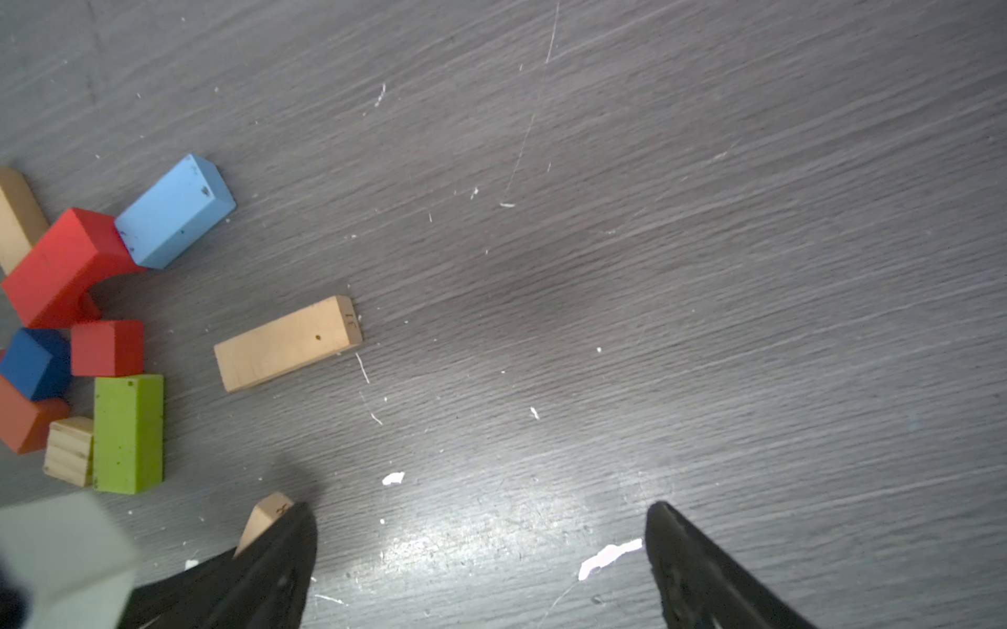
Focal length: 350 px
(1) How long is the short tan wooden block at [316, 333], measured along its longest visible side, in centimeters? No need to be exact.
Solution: It's about 8 cm long.
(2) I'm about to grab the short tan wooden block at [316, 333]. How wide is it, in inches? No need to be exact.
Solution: It's about 1 in across.
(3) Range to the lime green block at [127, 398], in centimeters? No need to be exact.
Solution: Looks like 20 cm.
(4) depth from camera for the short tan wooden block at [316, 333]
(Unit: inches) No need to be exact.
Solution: Its depth is about 7 in.
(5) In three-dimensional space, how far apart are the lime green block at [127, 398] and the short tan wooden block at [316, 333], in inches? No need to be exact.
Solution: 5 in or so.
